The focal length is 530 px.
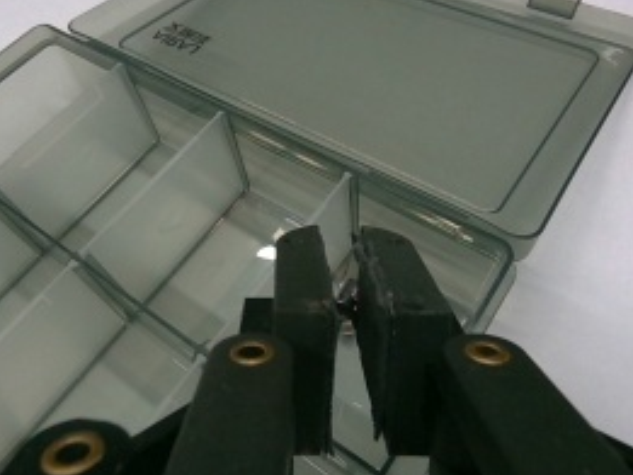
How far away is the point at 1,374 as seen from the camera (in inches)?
5.39

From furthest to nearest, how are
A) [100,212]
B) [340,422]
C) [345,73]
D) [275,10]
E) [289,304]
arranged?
[275,10] → [345,73] → [100,212] → [340,422] → [289,304]

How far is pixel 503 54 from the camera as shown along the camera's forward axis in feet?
0.732

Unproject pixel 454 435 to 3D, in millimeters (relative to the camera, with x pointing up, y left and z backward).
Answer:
(-26, -18, -69)

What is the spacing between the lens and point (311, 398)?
7.9 cm

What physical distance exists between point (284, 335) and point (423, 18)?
0.681 feet

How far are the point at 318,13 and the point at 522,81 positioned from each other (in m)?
0.099

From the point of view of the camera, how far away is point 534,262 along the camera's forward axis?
17.7cm

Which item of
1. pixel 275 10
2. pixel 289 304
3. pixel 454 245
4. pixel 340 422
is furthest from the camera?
pixel 275 10

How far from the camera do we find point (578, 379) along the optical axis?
0.514 feet

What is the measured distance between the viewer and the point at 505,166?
193mm

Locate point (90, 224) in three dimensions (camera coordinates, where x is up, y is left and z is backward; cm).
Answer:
(0.5, 8.7, -20.0)

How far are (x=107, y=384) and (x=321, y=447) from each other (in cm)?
10.9

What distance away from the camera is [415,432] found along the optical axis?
0.079 meters

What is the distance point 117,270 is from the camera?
0.519ft

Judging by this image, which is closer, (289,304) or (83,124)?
(289,304)

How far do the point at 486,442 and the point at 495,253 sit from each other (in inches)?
3.47

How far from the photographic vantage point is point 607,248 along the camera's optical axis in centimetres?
17.7

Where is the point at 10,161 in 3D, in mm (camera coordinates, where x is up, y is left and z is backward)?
(25, 98, -165)

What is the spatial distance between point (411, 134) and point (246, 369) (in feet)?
0.512

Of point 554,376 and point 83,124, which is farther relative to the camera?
point 83,124

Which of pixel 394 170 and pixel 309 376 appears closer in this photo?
pixel 309 376

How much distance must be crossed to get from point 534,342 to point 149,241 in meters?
0.124
